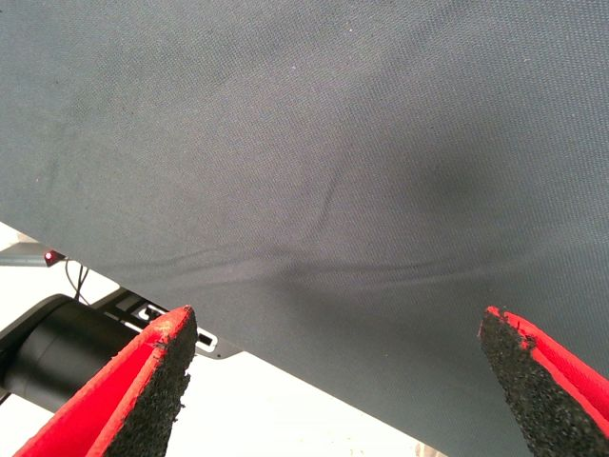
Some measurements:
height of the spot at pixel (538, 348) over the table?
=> Its height is 71 millimetres.
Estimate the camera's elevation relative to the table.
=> The camera is at 137 millimetres.
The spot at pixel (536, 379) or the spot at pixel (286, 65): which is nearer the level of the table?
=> The spot at pixel (286, 65) is lower.
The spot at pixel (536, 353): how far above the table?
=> Its height is 73 millimetres.
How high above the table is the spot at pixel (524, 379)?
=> It's 73 millimetres up.
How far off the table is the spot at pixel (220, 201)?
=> Its height is 0 millimetres.
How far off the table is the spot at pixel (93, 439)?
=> It's 105 millimetres up.
